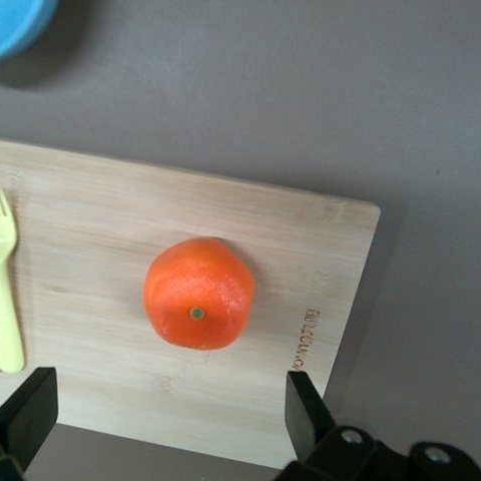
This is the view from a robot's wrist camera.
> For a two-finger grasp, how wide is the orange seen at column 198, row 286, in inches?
Looks like 3 inches.
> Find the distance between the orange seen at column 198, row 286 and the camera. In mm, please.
Approximately 241 millimetres.
